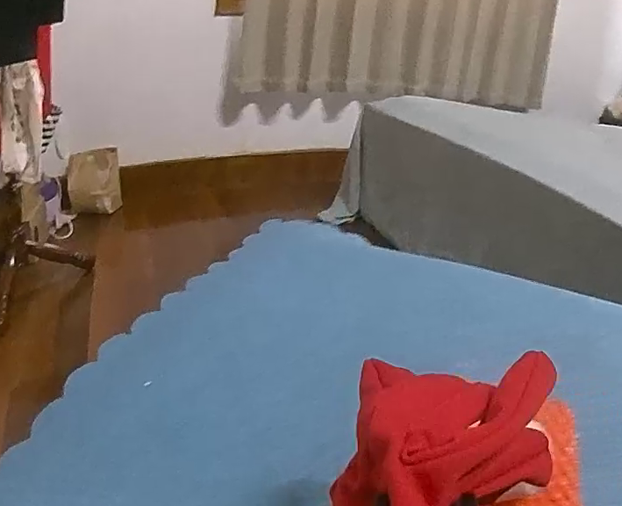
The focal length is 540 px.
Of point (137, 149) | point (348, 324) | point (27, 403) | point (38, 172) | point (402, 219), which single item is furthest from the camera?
point (137, 149)

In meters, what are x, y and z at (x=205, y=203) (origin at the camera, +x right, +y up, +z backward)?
(-0.448, 0.220, -2.269)

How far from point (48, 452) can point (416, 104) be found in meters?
1.763

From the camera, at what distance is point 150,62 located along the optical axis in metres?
2.147

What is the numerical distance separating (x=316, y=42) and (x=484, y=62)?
87.4cm

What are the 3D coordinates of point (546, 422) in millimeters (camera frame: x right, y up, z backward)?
(120, -85, -247)

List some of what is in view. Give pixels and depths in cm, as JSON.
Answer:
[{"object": "knotted red cloth", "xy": [447, 456], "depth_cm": 9.3}, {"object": "coat stand", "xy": [16, 250], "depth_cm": 148.4}]

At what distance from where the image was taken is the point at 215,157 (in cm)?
237.4

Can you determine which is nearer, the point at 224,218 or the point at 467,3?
the point at 224,218

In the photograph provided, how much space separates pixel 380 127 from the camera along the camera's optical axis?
1.888m

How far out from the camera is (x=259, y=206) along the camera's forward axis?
224.0 cm

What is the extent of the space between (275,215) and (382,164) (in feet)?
1.622

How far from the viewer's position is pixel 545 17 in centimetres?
248.1

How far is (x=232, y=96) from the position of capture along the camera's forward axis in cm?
232.1

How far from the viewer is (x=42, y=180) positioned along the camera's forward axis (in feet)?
6.687

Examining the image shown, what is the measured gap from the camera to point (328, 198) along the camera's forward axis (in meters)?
2.343

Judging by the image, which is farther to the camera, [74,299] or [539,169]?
[74,299]

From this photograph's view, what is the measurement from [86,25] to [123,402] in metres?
2.165
